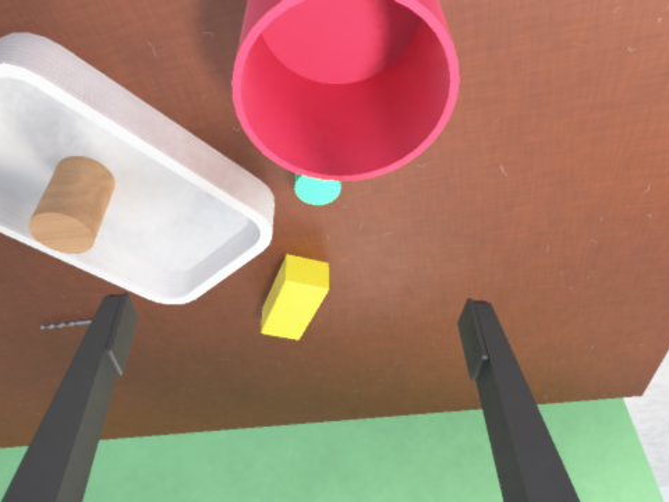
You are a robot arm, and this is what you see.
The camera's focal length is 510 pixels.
Q: Which has the larger distance to the camera, the mug at (344, 82) or the block at (294, 296)?
A: The block.
Q: depth from camera for the surface at (453, 289)
A rough figure will do.
A: 0.42 m.
Q: Depth to the surface at (218, 476), please. A rough figure will do.
A: 0.71 m.
